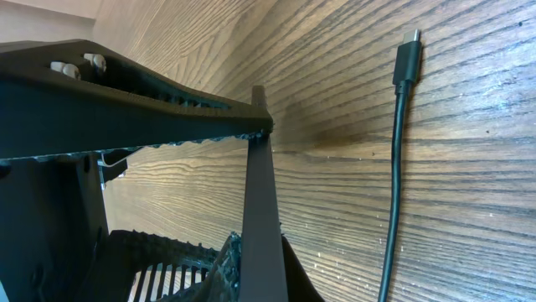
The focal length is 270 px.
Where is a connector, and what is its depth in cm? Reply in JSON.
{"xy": [408, 53], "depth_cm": 13.6}
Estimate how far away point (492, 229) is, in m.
0.123
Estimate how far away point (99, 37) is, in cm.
67.8
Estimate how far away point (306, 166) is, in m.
0.203
